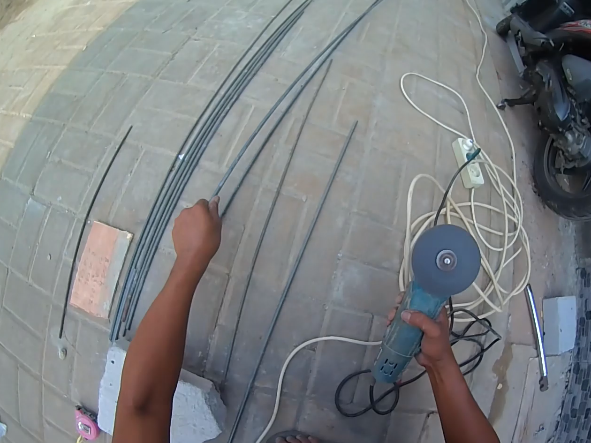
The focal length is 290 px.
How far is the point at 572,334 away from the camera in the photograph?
0.614m

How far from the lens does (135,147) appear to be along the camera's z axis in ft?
2.113

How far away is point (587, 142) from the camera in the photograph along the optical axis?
21.74 inches

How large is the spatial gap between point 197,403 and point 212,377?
8.7 cm

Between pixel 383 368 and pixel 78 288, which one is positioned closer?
pixel 383 368

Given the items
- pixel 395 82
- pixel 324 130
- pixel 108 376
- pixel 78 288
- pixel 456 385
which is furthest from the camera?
pixel 395 82

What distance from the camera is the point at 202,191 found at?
0.631 metres

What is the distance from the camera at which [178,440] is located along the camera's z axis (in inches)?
15.72

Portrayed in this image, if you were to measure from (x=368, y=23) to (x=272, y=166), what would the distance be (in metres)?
0.805

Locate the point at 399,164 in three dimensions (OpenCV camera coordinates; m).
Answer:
(0.280, -0.160, 0.744)

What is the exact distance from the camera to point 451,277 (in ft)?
1.153

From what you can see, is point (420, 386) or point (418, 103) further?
point (418, 103)

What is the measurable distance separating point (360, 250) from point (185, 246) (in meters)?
0.384

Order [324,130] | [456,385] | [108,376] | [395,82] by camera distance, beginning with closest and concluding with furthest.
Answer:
[456,385], [108,376], [324,130], [395,82]

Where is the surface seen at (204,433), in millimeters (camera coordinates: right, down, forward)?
(-186, 383, 410)

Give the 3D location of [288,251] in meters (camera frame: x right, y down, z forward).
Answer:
(-0.015, 0.064, 0.620)

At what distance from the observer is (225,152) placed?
673 millimetres

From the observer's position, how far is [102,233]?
56.0 cm

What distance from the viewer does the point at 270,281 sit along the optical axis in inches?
23.29

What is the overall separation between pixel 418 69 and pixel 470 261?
2.818ft

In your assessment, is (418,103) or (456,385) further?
(418,103)

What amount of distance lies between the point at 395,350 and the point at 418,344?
0.037m

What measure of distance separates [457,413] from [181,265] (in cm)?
48.6
